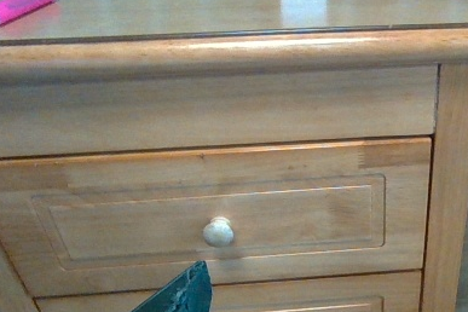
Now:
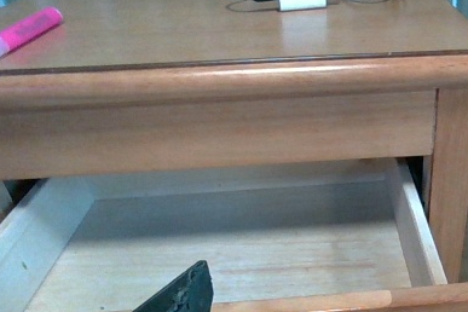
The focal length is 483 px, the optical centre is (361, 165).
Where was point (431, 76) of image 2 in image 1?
[432, 50]
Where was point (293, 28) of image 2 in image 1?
[292, 5]
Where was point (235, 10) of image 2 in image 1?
out of view
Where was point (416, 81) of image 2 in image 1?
[418, 55]
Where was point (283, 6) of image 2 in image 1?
out of view
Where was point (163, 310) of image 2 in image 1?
on the gripper
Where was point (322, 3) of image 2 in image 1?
out of view
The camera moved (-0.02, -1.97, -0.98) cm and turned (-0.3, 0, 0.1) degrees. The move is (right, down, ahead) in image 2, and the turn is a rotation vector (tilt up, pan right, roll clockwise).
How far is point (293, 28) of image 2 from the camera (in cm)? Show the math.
Same point in image 1: (292, 5)
Lens distortion: small
With the camera's turn undone = (292, 5) rotated by (0.3, 0, -0.1) degrees = (292, 2)
Shift in y = 2 − 28 = -26 px
Pixels from centre = 2 − 165 = -163 px
Depth = (focal length × move down − pixels from centre × move ahead) / shift = (483 × (-1.97) − (-163) × (-0.98)) / (-26) = (-951.51 − 159.74) / (-26) = -1111.25 / (-26) = 42.7 cm
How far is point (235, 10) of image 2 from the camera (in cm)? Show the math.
Same point in image 1: out of view, so can't triangulate
Estimated depth ≈ 47.9 cm
